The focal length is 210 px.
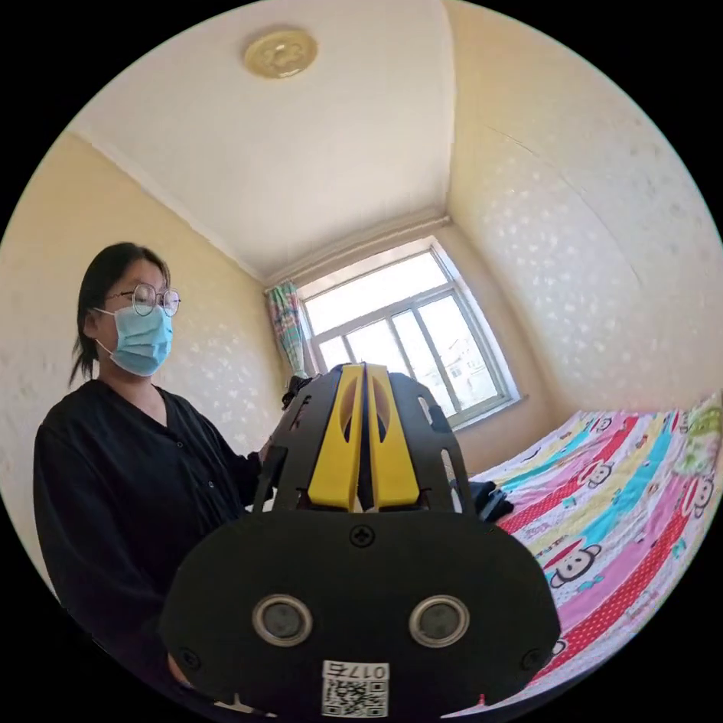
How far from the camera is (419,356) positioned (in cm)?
203.0

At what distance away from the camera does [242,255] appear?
1.814 metres

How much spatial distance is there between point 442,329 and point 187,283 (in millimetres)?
2230

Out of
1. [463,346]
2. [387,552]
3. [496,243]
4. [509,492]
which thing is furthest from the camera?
[463,346]

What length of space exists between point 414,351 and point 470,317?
0.673 meters

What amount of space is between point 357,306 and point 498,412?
1.723 m

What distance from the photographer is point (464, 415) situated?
5.849ft

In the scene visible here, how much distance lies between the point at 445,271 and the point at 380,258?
0.711 metres

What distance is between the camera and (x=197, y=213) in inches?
47.32

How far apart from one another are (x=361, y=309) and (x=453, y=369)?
1.125m

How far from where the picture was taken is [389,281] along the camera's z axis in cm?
225.6

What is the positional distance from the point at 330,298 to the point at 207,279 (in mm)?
1311

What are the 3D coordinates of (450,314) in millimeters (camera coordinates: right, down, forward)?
(907, -491, 2067)

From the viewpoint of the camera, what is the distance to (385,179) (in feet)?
4.989

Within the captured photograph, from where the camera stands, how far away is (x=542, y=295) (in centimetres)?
123.0

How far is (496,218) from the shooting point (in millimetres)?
1315

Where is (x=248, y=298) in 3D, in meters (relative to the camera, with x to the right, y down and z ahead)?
(-1.080, -0.608, 1.847)

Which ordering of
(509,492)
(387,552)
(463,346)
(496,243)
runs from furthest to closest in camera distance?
(463,346)
(496,243)
(509,492)
(387,552)

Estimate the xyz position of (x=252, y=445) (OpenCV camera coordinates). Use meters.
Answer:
(-0.744, 0.566, 1.286)

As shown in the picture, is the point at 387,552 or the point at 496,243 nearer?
the point at 387,552

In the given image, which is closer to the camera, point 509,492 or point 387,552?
point 387,552

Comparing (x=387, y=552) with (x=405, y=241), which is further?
(x=405, y=241)

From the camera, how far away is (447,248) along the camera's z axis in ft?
6.361
